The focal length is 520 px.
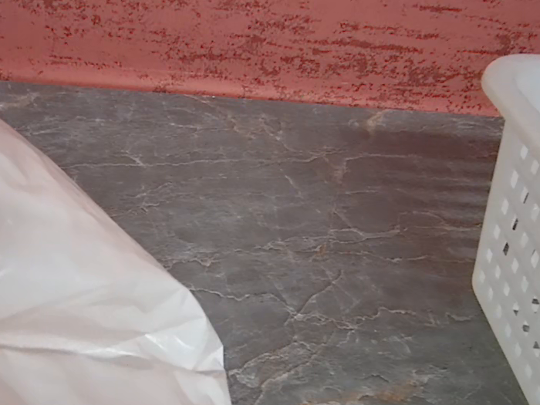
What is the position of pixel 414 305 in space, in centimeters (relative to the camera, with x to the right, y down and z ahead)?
(7.1, 5.2, 30.0)

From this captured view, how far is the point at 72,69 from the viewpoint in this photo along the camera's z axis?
1.382 ft

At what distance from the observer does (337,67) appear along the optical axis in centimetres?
47.1

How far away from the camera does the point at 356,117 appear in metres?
0.444

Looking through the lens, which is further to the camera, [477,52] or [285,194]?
[477,52]

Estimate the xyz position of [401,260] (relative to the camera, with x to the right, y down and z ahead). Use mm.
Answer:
(70, 32, 325)

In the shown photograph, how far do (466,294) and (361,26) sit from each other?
0.227 metres

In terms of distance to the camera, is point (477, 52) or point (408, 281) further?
point (477, 52)

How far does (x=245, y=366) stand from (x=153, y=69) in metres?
0.280

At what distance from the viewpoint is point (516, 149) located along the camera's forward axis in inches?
9.61

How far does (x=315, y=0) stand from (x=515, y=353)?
0.902 ft

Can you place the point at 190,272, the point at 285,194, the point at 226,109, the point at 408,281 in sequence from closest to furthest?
the point at 190,272 → the point at 408,281 → the point at 285,194 → the point at 226,109

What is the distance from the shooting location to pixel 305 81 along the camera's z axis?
18.63 inches

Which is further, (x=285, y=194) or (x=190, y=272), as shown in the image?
(x=285, y=194)

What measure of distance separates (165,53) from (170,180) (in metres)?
0.145

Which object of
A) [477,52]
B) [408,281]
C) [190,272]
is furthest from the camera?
[477,52]

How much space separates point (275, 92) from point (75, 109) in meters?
0.170

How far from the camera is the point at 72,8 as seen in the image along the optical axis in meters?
0.395

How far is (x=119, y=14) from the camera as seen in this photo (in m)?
0.407

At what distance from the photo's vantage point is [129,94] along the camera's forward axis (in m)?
0.402

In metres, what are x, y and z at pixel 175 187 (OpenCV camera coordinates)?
(-0.062, -0.009, 0.329)

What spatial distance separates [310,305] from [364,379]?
44 mm

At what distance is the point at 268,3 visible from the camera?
0.426m
